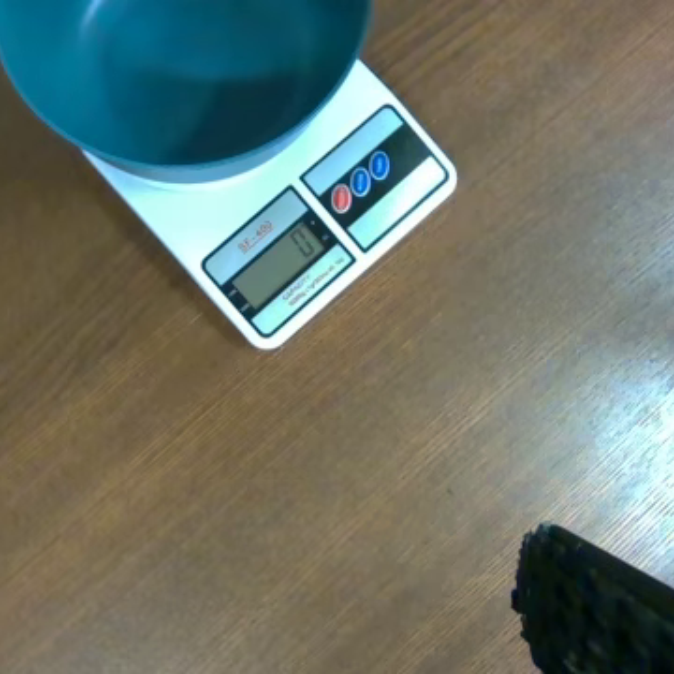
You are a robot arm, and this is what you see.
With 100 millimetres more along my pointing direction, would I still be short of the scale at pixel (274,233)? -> Yes.
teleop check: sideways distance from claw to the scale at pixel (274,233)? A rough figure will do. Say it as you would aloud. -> Right: fourteen millimetres.
